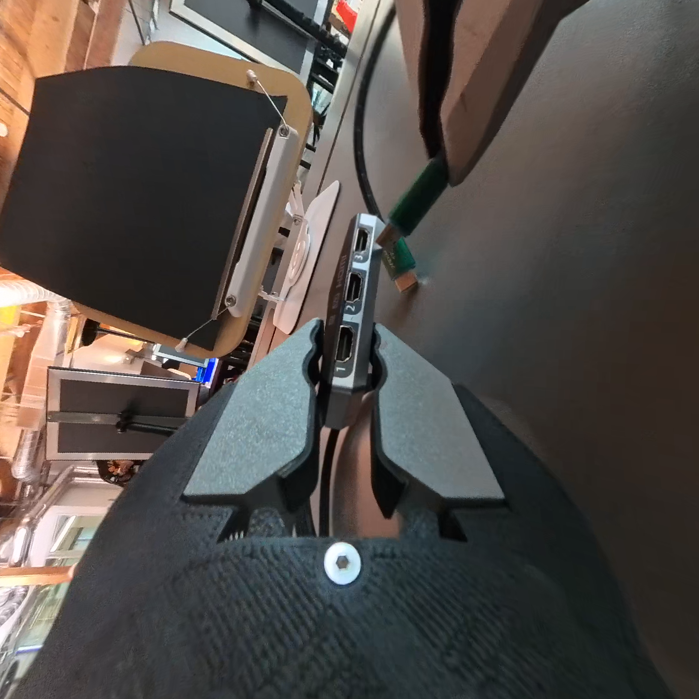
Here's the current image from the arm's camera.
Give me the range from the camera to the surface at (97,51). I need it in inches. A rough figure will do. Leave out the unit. 178
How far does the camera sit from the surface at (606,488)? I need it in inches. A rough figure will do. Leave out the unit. 3
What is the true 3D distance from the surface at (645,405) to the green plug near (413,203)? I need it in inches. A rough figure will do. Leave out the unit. 4
